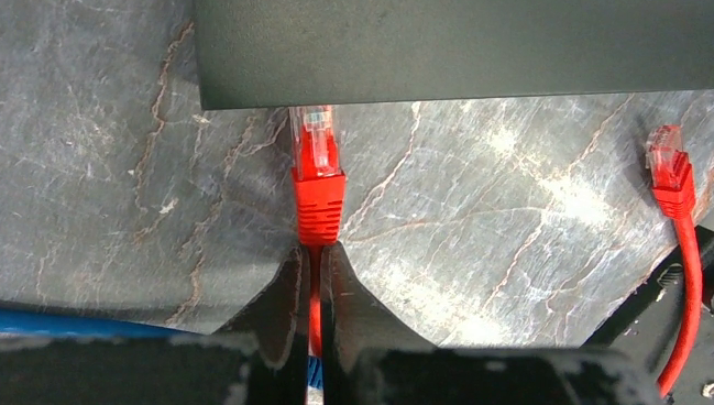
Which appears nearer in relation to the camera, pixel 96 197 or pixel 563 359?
pixel 563 359

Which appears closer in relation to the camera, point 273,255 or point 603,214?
point 273,255

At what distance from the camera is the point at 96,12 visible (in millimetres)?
105

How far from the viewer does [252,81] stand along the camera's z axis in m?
0.109

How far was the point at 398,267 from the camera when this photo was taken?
16.8 centimetres

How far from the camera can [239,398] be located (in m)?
0.034

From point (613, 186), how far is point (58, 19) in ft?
0.613

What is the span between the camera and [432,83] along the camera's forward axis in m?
0.122

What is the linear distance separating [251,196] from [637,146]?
141mm

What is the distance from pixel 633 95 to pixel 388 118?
0.296 ft

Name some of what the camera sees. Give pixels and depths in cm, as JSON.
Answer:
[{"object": "red plug", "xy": [316, 161], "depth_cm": 12.8}]

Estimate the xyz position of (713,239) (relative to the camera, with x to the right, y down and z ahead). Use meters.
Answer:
(0.155, 0.016, 0.218)

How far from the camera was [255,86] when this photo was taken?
11.0cm

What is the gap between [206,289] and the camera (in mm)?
147

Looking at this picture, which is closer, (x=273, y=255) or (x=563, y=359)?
(x=563, y=359)

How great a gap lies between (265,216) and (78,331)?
65mm

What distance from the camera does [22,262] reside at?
12.4cm

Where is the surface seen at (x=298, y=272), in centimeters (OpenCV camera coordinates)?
(-1.4, 1.6, 11.3)
